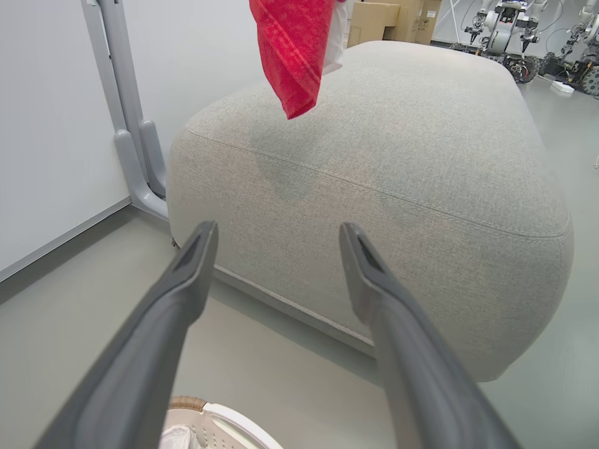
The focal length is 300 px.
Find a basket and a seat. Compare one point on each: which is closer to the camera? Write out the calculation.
Basket: at (219, 423), depth: about 31.2 cm
Seat: at (400, 156), depth: about 36.1 cm
Comparison: 31.2 < 36.1
Answer: basket
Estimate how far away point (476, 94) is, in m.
0.546
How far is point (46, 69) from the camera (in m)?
0.482
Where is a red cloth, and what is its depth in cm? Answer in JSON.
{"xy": [294, 55], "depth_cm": 26.7}
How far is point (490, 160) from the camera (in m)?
0.356
